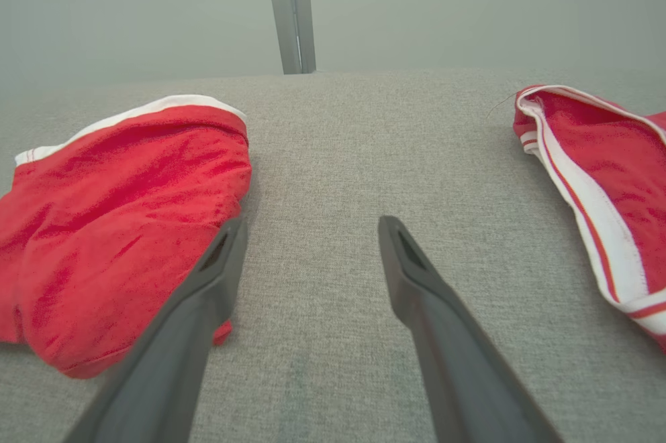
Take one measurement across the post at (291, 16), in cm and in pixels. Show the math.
Actual size: about 7.2 cm
Edge pixels: (274, 18), (311, 15)
Size in the image = sqrt((311 - 274)^2 + (18 - 15)^2) = 37 px
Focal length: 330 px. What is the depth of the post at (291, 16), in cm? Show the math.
Distance = focal length * actual size / size in the image = 330 * 7.2 / 37 = 64.2 cm
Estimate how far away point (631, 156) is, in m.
0.185
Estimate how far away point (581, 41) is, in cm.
57.6
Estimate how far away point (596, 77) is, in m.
0.335
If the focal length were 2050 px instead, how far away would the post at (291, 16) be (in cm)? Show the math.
Distance = focal length * actual size / size in the image = 2050 * 7.2 / 37 = 398.9 cm
